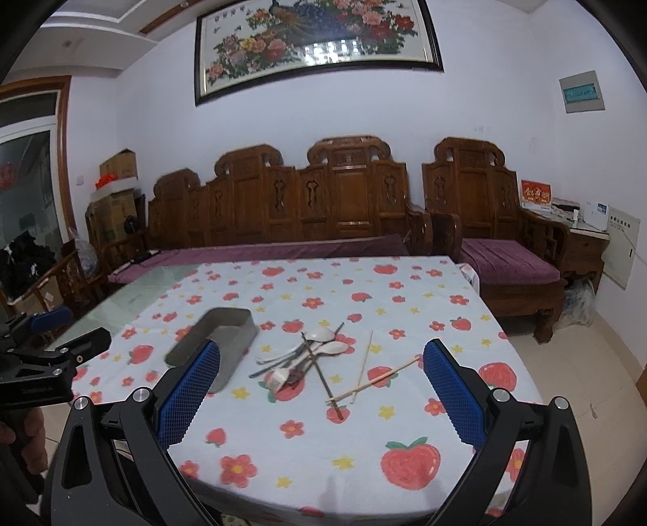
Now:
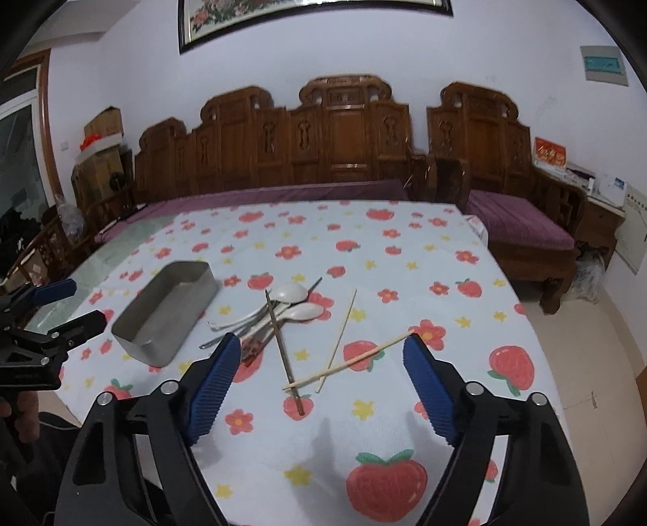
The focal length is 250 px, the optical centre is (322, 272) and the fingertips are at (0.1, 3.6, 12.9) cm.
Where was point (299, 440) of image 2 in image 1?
[341, 438]
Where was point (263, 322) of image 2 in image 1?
[302, 356]
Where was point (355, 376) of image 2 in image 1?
[378, 391]
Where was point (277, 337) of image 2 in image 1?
[316, 367]
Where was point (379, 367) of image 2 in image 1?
[395, 384]
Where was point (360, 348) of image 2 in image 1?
[379, 372]
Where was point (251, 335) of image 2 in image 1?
[294, 366]
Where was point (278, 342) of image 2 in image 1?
[317, 370]
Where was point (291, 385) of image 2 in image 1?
[331, 399]
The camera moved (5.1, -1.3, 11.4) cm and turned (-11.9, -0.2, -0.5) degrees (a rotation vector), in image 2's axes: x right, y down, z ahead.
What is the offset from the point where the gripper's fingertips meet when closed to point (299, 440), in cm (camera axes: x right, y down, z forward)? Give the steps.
In image 1: (341, 438)
Lens distortion: large, but it has little effect on this depth
With the camera's turn undone = (341, 438) rotated by (11.9, 0.2, 0.5) degrees = (339, 372)
Disparity in y = 372 − 440 = -68 px
Pixels from centre = 372 − 272 = 100 px
Depth = (focal length × move down − pixels from centre × move ahead) ÷ disparity = (250 × (-1.3) − 100 × 11.4) ÷ (-68) = (-325 − 1140) ÷ (-68) = -1465 ÷ (-68) = 21.5 cm
Right of the camera ≈ -2.4 cm
Down from the camera ≈ 17.3 cm
Offset = (right, down, depth) − fingertips = (-2.4, 17.3, 21.5) − (0.1, 3.6, 12.9) = (-2.5, 13.7, 8.6) cm
If I closed now, would that point be between the fingertips? no
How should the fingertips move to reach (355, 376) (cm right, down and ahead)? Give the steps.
In image 1: (378, 391)
Lens distortion: too large to triangulate
Depth by eye ≈ 28.4 cm
Right of the camera ≈ 4.0 cm
Down from the camera ≈ 12.6 cm
Offset = (right, down, depth) − fingertips = (4.0, 12.6, 28.4) − (0.1, 3.6, 12.9) = (3.9, 9.0, 15.5) cm
If I closed now, would that point be between the fingertips? no
